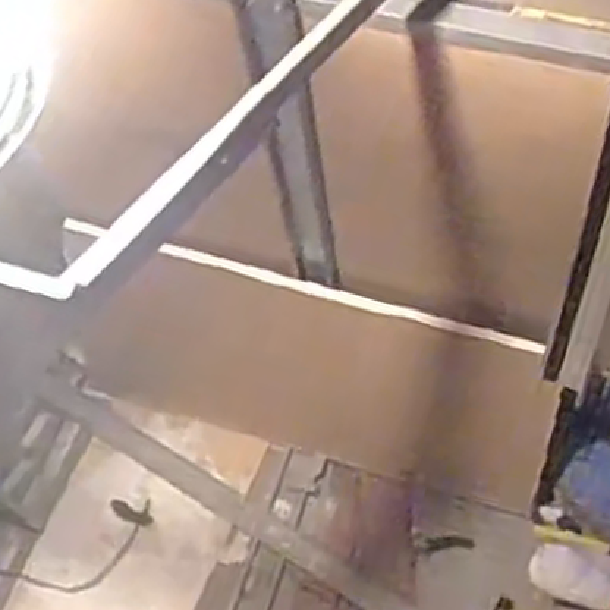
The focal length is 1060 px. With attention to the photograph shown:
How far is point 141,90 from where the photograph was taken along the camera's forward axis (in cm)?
109.7

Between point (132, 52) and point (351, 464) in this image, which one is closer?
point (132, 52)

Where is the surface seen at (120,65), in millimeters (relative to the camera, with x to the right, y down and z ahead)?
(-188, -245, 1073)

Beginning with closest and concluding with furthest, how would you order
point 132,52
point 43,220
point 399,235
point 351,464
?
point 132,52
point 399,235
point 43,220
point 351,464

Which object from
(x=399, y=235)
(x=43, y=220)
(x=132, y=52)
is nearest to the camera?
(x=132, y=52)

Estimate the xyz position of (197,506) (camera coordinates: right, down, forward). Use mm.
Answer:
(-154, 287, 1632)

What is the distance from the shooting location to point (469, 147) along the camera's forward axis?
1.042 meters

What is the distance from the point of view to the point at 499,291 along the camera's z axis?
1.266 metres

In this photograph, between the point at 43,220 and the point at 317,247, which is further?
the point at 43,220

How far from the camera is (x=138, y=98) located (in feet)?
3.647

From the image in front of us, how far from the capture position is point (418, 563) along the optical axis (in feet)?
5.235

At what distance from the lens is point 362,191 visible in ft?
3.928

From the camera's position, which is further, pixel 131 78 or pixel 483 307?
pixel 483 307

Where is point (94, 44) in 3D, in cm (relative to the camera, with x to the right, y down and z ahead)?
(-21.0, -26.0, 104.6)

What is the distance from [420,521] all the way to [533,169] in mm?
722

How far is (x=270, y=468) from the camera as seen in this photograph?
1651 millimetres

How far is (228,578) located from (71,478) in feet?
0.936

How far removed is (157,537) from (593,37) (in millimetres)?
1052

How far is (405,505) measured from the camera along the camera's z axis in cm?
162.0

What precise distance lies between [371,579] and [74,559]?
1.402ft

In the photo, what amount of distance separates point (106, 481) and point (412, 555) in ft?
1.527

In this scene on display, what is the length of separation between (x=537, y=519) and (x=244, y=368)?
0.491 metres

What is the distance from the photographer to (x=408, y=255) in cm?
126.5
